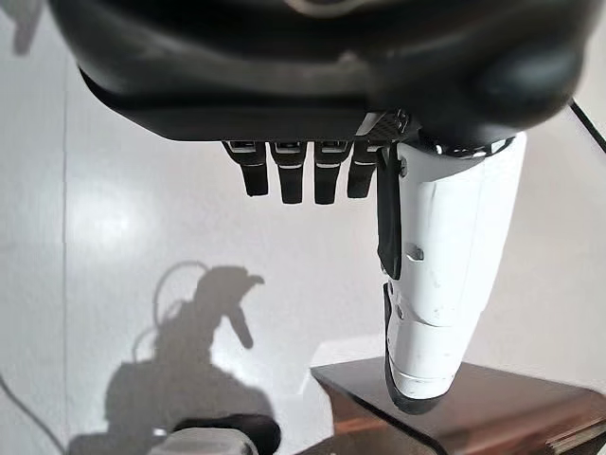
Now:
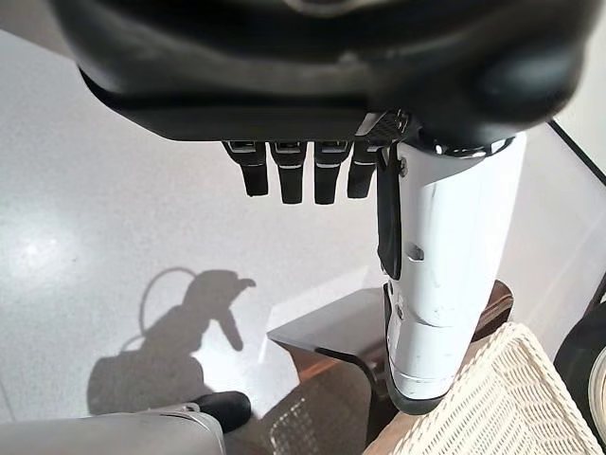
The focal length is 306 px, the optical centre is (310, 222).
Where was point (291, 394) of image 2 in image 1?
[321, 444]
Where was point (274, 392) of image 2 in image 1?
[304, 436]
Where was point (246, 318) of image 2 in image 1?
[294, 346]
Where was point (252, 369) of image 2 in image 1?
[288, 402]
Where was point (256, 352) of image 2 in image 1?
[298, 383]
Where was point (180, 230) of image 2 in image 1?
[254, 240]
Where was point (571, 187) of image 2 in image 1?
out of view
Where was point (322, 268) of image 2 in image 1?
[381, 315]
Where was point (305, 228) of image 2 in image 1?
[372, 269]
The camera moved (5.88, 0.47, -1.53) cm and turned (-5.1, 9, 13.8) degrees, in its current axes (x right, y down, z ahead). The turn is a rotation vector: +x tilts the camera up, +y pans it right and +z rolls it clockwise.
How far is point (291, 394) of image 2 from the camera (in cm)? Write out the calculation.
Match in image 1: (321, 444)
Lens distortion: small
Without the rotation = (321, 444) rotated by (5.1, -9, -13.8) degrees = (320, 401)
Shift in x = 320 - 291 = 29 px
Pixels from centre = 320 - 310 = 10 px
Depth = (focal length * move right - pixels from centre * move ahead) / shift = (306 * 5.88 - 10 * (-1.53)) / 29 = (1799.28 - (-15.3)) / 29 = 1814.58 / 29 = 62.6 cm
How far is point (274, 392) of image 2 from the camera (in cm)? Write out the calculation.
Match in image 1: (304, 436)
Lens distortion: small
Without the rotation = (304, 436) rotated by (5.1, -9, -13.8) degrees = (303, 400)
Shift in x = 303 - 274 = 29 px
Pixels from centre = 303 - 310 = -7 px
Depth = (focal length * move right - pixels from centre * move ahead) / shift = (306 * 5.88 - (-7) * (-1.53)) / 29 = (1799.28 - 10.71) / 29 = 1788.57 / 29 = 61.7 cm
